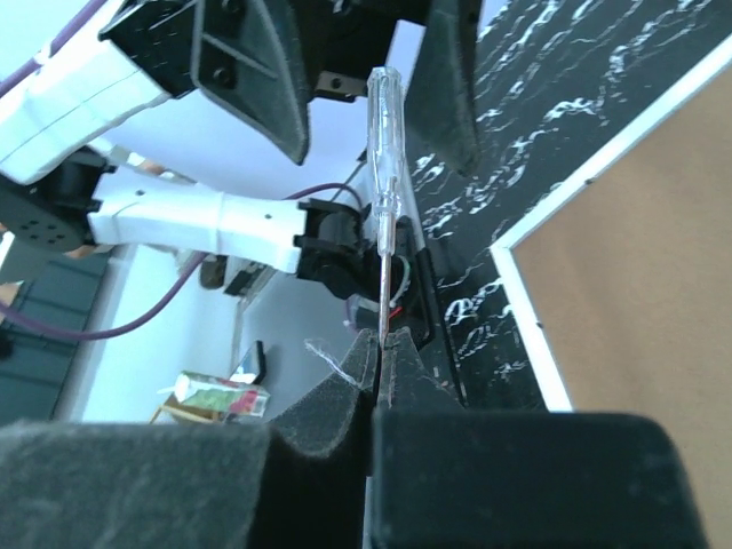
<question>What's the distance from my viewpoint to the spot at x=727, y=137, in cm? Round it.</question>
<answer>About 31 centimetres.</answer>
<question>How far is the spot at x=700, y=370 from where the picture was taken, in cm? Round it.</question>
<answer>Close to 27 centimetres.</answer>
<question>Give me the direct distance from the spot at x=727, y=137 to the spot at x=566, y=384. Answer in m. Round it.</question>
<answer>Around 0.20 metres, point to point.</answer>
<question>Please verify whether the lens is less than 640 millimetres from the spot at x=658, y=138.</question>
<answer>Yes.</answer>
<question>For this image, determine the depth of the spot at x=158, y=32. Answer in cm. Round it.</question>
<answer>About 32 centimetres from the camera.</answer>
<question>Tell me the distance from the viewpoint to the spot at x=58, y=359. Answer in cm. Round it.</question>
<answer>That's 222 centimetres.</answer>
